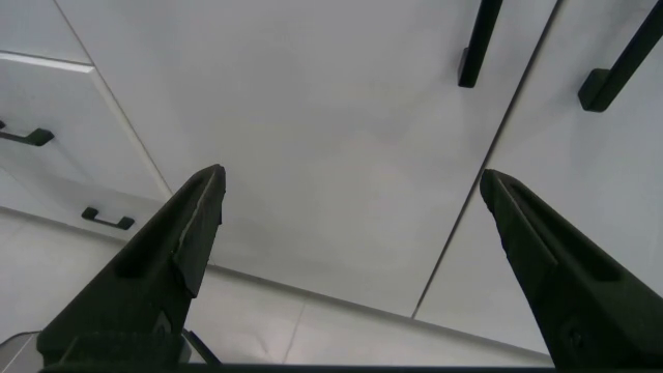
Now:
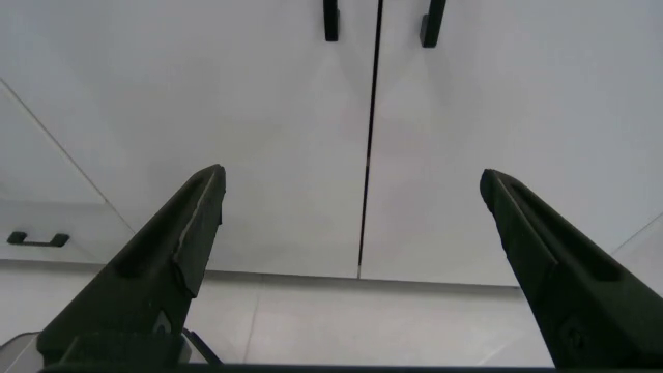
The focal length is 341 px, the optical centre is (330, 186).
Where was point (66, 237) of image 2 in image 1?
[132, 221]
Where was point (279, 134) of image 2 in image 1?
[369, 167]
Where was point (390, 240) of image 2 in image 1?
[460, 291]
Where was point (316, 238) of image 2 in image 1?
[378, 273]
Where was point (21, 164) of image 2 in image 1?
[105, 152]
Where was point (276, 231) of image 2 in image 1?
[337, 258]
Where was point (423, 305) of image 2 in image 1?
[476, 358]
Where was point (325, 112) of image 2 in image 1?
[429, 154]
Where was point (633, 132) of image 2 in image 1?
out of view
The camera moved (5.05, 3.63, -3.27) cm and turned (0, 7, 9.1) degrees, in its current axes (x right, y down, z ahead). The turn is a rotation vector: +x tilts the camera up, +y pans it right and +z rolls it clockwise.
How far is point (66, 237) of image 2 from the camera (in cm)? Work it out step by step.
Same point in image 1: (132, 221)
Lens distortion: small
Corrected for the turn = (132, 221) rotated by (0, -7, -9.1) degrees = (81, 261)
Disparity in y = 261 - 237 = 24 px
Pixels from centre = 261 - 186 = 75 px
Depth = (focal length × move down - pixels from centre × move ahead) / disparity = (341 × 3.63 - 75 × (-3.27)) / 24 = (1237.83 - (-245.25)) / 24 = 1483.08 / 24 = 61.8 cm
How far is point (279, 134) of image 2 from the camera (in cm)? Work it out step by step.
Same point in image 1: (369, 167)
Lens distortion: small
Corrected for the turn = (369, 167) rotated by (0, -7, -9.1) degrees = (324, 165)
Disparity in x = 324 - 279 = 45 px
Pixels from centre = 324 - 330 = -6 px
Depth = (focal length × move right - pixels from centre × move ahead) / disparity = (341 × 5.05 - (-6) × (-3.27)) / 45 = (1722.05 - 19.62) / 45 = 1702.43 / 45 = 37.8 cm
